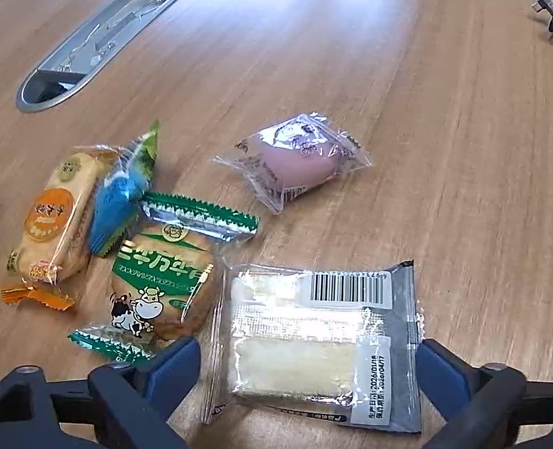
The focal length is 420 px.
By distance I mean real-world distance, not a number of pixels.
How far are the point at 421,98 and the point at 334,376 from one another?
17.9 centimetres

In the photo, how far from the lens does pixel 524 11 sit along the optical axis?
0.297 meters

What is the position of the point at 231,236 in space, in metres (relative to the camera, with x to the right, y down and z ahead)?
(-0.021, 0.005, 0.196)

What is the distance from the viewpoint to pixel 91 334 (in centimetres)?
17.2

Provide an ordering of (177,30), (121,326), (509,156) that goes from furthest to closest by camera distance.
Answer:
(177,30)
(509,156)
(121,326)

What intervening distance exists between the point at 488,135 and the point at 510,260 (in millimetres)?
83

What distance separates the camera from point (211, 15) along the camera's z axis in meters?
0.333

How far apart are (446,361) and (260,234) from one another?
0.390 feet

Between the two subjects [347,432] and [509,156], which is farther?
[509,156]

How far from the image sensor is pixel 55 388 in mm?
82

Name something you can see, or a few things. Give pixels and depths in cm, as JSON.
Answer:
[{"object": "orange rice cracker", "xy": [57, 214], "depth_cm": 20.0}, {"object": "pink mochi", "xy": [295, 160], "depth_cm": 19.8}, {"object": "green cow biscuit", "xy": [162, 276], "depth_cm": 17.6}, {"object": "round wooden table", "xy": [465, 152], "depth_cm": 21.9}, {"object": "white cake packet", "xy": [312, 350], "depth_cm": 15.2}, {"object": "blue-green packet", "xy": [119, 194], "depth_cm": 19.5}]

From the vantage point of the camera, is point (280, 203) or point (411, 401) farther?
point (280, 203)

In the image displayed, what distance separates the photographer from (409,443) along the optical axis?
0.475ft

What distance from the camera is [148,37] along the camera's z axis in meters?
0.328

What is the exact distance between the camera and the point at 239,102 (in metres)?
0.261

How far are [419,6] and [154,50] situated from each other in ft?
0.723

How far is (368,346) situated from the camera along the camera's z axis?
0.152 meters

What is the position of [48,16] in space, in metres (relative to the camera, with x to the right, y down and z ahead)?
(-0.276, -0.250, 0.410)
